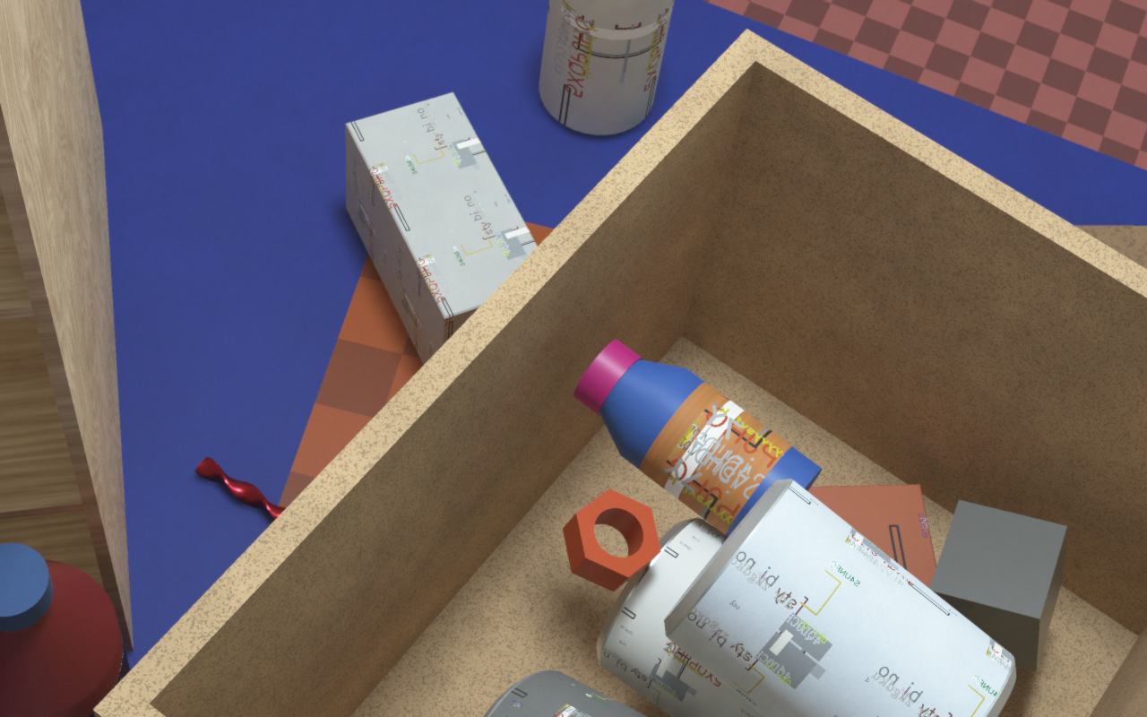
Using depth, how far is the box near (432, 215) from the bottle near (689, 436)?
[a] 114 millimetres [b] 237 millimetres
-> b
Camera-to-block near (1003, 575) range?
[a] 413 millimetres [b] 837 millimetres
-> b
The box near (432, 215) and the can near (832, 624): which is further from the camera?
[a] the box [b] the can
-> a
Tell me whether the surface at (42, 538) is closer to the camera than the bottle near (689, 436).
[a] No [b] Yes
-> a
Looking at this photo, what's the depth of the surface at (249, 138)?
[a] 1617 millimetres [b] 1036 millimetres
-> b
Estimate, in the real 3D scene, the distance from the can near (832, 624) to the block near (1003, 575).
[a] 131 millimetres [b] 211 millimetres
-> b
